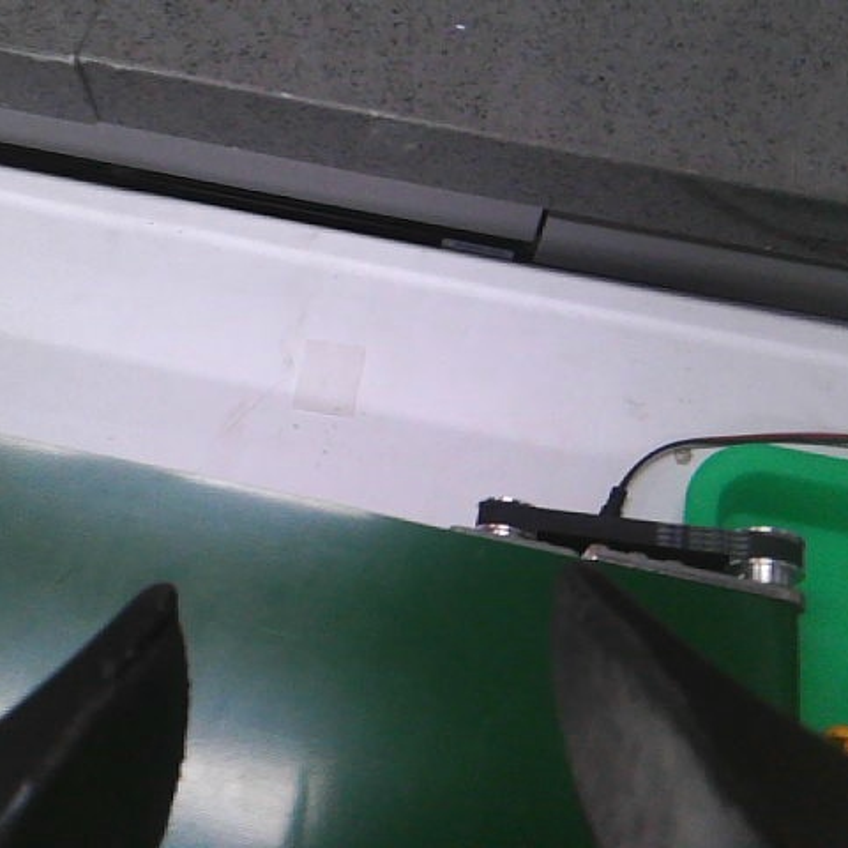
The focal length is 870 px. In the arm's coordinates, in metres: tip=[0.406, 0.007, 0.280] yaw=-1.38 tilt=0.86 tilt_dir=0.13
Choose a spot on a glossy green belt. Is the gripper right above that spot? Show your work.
Glossy green belt: at (371, 652)
Going straight down, the gripper lands at: (344, 786)
Gap right in the picture ~ 0.009 m
Gap up in the picture ~ 0.041 m
Picture right, in the arm's axes = (cos(yaw), sin(yaw)) = (cos(-1.38), sin(-1.38)) = (0.190, -0.982)
Picture up, in the arm's axes = (-sin(yaw), cos(yaw)) = (0.982, 0.190)
Move = gap right * picture right + gap up * picture up = 0.009 * (0.190, -0.982) + 0.041 * (0.982, 0.190) = (0.042, -0.001) m
New position = tip + move = (0.406, 0.007) + (0.042, -0.001) = (0.448, 0.006) m
Length of the move = sqrt(0.042**2 + (-0.001)**2) = 0.042 m
Lined up (within 0.02 m)? 0.042 >= 0.02, so no
